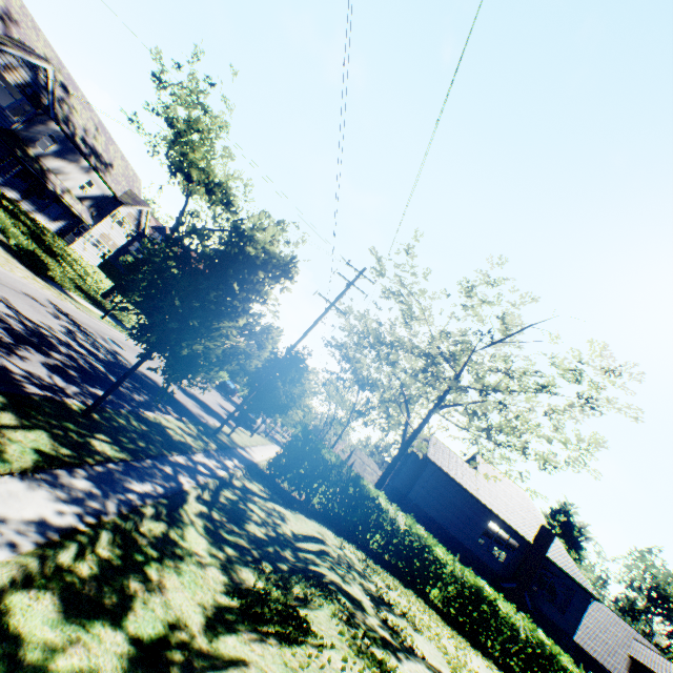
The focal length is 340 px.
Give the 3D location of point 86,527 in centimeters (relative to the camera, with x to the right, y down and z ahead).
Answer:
(-350, 267, 471)

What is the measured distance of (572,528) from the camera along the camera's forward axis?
58.8m

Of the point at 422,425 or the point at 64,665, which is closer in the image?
the point at 64,665

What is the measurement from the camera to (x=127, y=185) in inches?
1492

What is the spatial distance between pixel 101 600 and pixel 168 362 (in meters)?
5.00

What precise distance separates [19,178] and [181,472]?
32.9m

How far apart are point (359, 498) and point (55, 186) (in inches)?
1386

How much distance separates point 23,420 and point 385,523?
1779 cm

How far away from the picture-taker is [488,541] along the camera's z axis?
132 feet

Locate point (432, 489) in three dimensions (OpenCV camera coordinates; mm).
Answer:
(7769, 12355, 27172)

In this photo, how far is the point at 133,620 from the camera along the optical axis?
4109mm

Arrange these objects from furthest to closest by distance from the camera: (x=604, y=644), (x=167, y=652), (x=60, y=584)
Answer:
(x=604, y=644) → (x=167, y=652) → (x=60, y=584)

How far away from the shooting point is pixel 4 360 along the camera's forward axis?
24.0 ft

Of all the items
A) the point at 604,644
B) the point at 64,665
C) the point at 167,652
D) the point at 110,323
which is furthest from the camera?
the point at 604,644

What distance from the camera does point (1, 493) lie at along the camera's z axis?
13.5 feet

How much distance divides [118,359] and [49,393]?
28.0 feet

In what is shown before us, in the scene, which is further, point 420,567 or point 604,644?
point 604,644

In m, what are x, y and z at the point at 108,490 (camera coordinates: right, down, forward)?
(-3.96, 2.68, 5.86)

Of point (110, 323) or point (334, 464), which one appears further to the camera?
point (110, 323)

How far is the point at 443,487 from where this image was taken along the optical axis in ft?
89.5

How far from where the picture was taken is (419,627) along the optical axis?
10914 millimetres

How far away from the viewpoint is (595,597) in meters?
25.3

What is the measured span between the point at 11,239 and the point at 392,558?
87.1ft
